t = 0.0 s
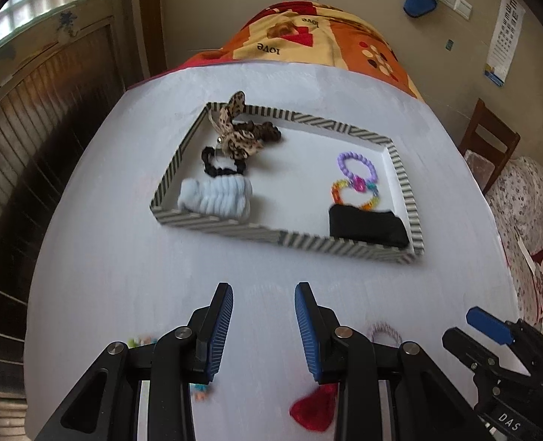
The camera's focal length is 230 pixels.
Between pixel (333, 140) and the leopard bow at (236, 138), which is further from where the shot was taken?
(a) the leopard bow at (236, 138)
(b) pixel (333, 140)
(b) pixel (333, 140)
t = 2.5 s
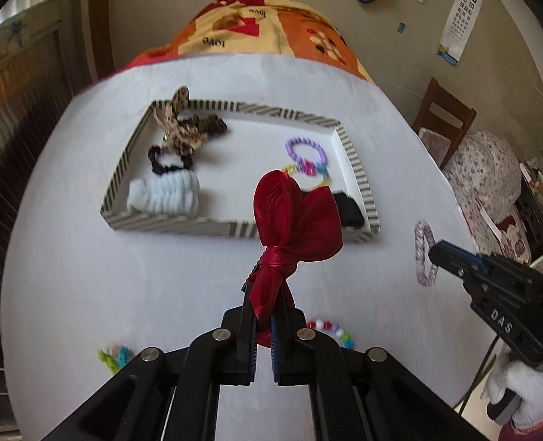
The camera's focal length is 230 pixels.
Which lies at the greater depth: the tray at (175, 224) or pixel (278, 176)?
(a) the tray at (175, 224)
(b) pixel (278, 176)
(a) the tray at (175, 224)
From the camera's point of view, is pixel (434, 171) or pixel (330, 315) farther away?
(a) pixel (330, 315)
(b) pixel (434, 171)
(b) pixel (434, 171)
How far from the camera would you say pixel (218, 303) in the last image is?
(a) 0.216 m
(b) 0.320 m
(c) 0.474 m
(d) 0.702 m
(a) 0.216 m
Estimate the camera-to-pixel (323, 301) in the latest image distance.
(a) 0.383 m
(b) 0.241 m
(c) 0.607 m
(b) 0.241 m
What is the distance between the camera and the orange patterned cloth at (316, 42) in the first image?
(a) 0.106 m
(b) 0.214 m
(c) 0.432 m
(c) 0.432 m
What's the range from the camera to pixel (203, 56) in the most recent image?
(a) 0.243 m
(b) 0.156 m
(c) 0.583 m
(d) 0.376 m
(d) 0.376 m
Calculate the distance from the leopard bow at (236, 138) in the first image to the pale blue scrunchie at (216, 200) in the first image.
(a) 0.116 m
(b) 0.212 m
(a) 0.116 m
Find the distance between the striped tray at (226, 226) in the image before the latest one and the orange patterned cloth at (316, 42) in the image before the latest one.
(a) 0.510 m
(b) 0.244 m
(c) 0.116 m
(a) 0.510 m
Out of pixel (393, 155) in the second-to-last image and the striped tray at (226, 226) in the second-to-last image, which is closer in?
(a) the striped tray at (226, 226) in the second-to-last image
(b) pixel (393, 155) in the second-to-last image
(a) the striped tray at (226, 226) in the second-to-last image
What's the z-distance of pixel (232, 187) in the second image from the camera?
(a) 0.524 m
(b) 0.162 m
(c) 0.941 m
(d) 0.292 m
(d) 0.292 m
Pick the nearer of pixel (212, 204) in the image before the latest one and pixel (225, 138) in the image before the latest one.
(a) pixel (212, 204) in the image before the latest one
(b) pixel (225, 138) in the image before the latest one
(a) pixel (212, 204) in the image before the latest one
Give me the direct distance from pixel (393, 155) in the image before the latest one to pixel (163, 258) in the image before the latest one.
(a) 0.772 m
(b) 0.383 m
(b) 0.383 m
